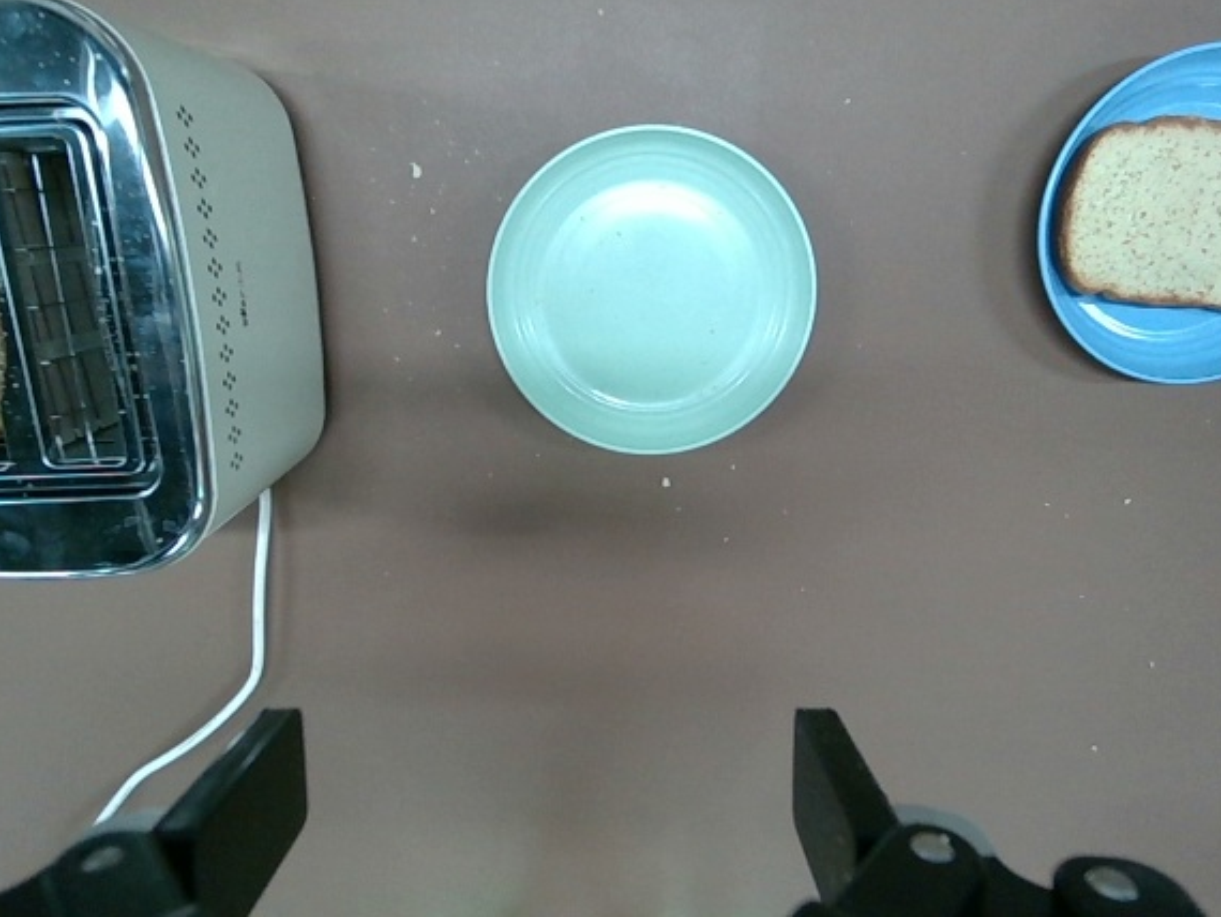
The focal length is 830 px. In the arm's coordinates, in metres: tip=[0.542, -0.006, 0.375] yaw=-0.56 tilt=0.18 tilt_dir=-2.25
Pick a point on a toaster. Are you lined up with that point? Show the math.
Toaster: at (114, 166)
Spot straight below the gripper: (600, 350)
Offset right in the image ≈ -0.189 m
Offset up in the image ≈ 0.114 m
Image right, in the arm's axes = (cos(yaw), sin(yaw)) = (cos(-0.56), sin(-0.56)) = (0.847, -0.531)
Image up, in the arm's axes = (-sin(yaw), cos(yaw)) = (0.531, 0.847)
Move = offset right × image right + offset up × image up = -0.189 × (0.847, -0.531) + 0.114 × (0.531, 0.847) = (-0.100, 0.197) m
Target = tip + move = (0.542, -0.006) + (-0.100, 0.197) = (0.442, 0.191) m
Distance to move = √((-0.100)² + 0.197²) = 0.221 m
Lined up (within 0.02 m)? 0.221 ≥ 0.02, so no
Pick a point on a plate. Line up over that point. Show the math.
Plate: at (652, 273)
Spot straight below the gripper: (600, 350)
Offset right in the image ≈ 0.034 m
Offset up in the image ≈ 0.048 m
Image right, in the arm's axes = (cos(yaw), sin(yaw)) = (cos(-0.56), sin(-0.56)) = (0.847, -0.531)
Image up, in the arm's axes = (-sin(yaw), cos(yaw)) = (0.531, 0.847)
Move = offset right × image right + offset up × image up = 0.034 × (0.847, -0.531) + 0.048 × (0.531, 0.847) = (0.054, 0.023) m
Target = tip + move = (0.542, -0.006) + (0.054, 0.023) = (0.596, 0.017) m
Distance to move = √(0.054² + 0.023²) = 0.059 m
Lined up before moving (within 0.02 m)? 0.059 ≥ 0.02, so no
